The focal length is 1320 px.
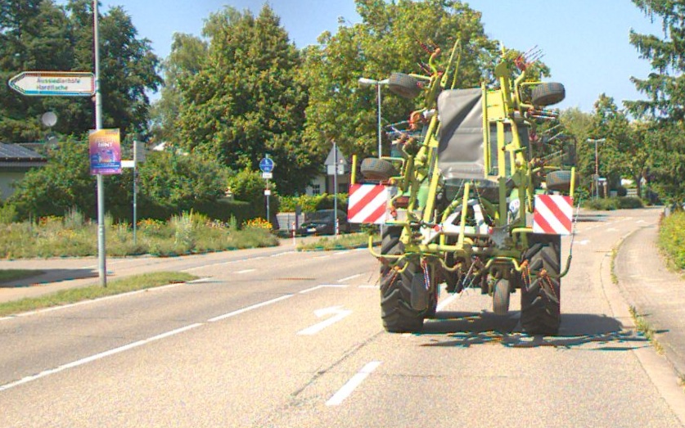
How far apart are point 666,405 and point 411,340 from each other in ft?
18.8

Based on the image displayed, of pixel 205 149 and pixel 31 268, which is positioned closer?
pixel 31 268

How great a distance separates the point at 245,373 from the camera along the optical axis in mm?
12977

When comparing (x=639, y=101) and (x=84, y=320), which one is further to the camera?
(x=639, y=101)

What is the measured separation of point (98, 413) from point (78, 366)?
11.2ft

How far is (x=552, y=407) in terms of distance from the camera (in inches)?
415

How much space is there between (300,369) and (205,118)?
6467cm

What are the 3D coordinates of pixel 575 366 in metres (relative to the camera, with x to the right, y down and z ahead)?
(2.38, 1.49, 13.37)

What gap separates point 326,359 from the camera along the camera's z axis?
1401 centimetres

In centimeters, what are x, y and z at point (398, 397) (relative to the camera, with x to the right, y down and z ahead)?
(48, 148, 1120)

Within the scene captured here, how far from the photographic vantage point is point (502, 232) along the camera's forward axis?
14872 mm

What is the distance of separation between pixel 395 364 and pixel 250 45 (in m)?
66.3

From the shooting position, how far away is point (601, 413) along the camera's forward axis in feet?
33.3

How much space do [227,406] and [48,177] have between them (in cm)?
5052

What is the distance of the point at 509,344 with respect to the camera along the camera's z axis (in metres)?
15.5

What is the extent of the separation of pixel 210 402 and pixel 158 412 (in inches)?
25.6

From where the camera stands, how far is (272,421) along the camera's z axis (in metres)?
10.0

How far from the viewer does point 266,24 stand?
77.4m

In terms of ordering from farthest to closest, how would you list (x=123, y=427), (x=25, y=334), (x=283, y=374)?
1. (x=25, y=334)
2. (x=283, y=374)
3. (x=123, y=427)

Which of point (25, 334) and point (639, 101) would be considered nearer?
point (25, 334)

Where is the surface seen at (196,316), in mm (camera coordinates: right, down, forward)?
(-2117, 1433, 19801)

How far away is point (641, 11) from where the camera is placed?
54.2 metres

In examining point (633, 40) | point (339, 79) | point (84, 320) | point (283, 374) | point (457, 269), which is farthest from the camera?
point (339, 79)
